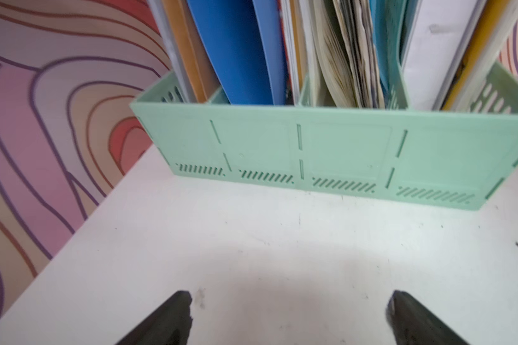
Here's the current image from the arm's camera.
Relative to the TCP, is the mint-green file holder @ (313, 152) off to the right?
a) Yes
b) No

a)

How far does the hand need to go straight ahead to be even with the mint-green file holder @ (313, 152)?
a) 18.6cm
b) 11.3cm
c) 6.9cm
d) 30.6cm

b)

